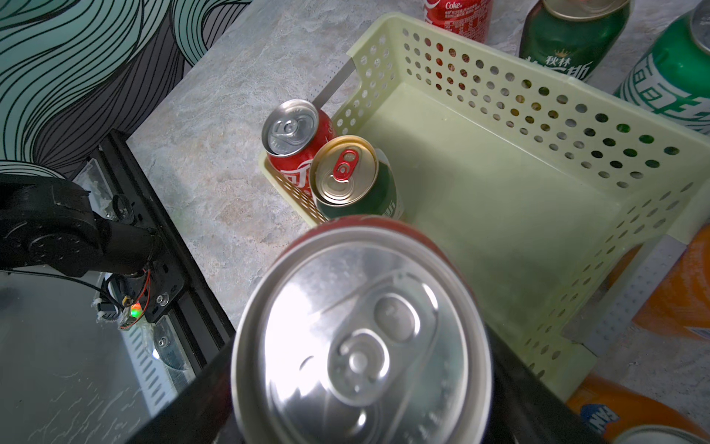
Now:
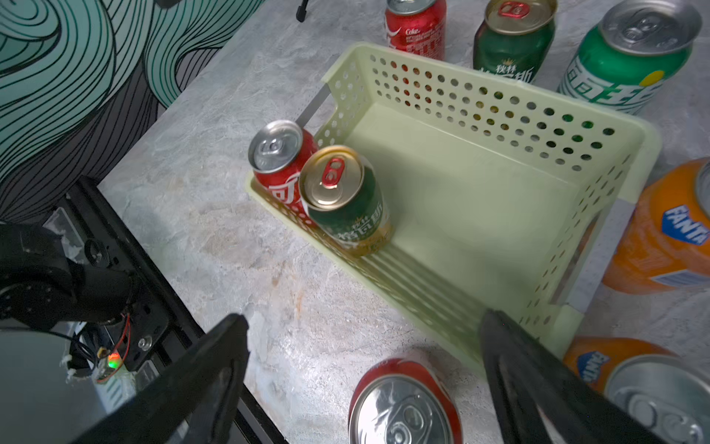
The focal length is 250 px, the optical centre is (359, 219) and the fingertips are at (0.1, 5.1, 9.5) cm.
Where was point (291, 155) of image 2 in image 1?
[305, 138]
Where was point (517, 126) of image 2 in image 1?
[560, 128]
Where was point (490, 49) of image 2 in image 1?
[542, 35]
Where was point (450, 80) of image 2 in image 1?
[490, 67]
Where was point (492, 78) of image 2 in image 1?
[539, 71]
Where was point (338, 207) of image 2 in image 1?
[348, 204]
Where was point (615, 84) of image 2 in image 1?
[692, 95]
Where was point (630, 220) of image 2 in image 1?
[677, 262]
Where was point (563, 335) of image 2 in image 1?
[571, 377]
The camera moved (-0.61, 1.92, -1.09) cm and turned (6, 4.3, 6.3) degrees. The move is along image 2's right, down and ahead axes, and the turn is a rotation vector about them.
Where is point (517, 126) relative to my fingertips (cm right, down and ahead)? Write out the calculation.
In image 1: (560, 128)
Lens distortion: small
With the camera's turn undone = (560, 128) rotated by (-6, -4.3, -6.3) degrees = (516, 142)
Shift in y = 142 - 126 = 16 px
Pixels from centre = 142 - 219 = -77 px
Depth = (focal length * move down - pixels from centre * move ahead) / shift = (250 * 1.92 - (-77) * (-1.09)) / 16 = (480 - 83.93) / 16 = 396.07 / 16 = 24.8 cm
Right of the camera ~ 15.6 cm
Down from the camera ~ -8.6 cm
Offset = (right, down, depth) - fingertips = (15.6, -8.6, 24.8) - (0.1, 5.1, 9.5) = (15.5, -13.7, 15.3) cm
Between the fingers? no
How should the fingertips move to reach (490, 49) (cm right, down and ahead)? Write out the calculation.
In image 1: (542, 35)
Lens distortion: small, but non-square pixels can throw off triangulation
Depth by eye ~ 23.0 cm
Right of the camera ~ 12.0 cm
Down from the camera ~ -14.6 cm
Offset = (right, down, depth) - fingertips = (12.0, -14.6, 23.0) - (0.1, 5.1, 9.5) = (11.9, -19.7, 13.5) cm
Between the fingers? no
